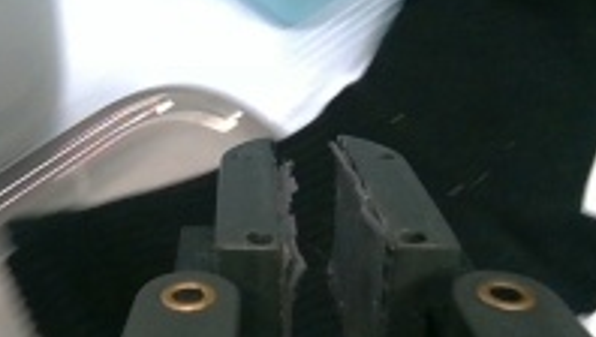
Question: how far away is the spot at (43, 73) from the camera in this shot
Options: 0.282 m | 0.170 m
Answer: 0.170 m

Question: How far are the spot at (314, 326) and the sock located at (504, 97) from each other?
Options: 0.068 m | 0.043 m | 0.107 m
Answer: 0.107 m

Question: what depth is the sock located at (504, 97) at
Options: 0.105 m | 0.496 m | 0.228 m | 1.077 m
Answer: 0.228 m

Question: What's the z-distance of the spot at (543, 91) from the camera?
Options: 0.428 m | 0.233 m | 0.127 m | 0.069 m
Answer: 0.233 m

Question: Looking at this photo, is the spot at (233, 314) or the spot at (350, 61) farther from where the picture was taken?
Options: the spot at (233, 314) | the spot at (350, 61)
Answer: the spot at (350, 61)

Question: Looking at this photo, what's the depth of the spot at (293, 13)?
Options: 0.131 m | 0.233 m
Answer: 0.233 m

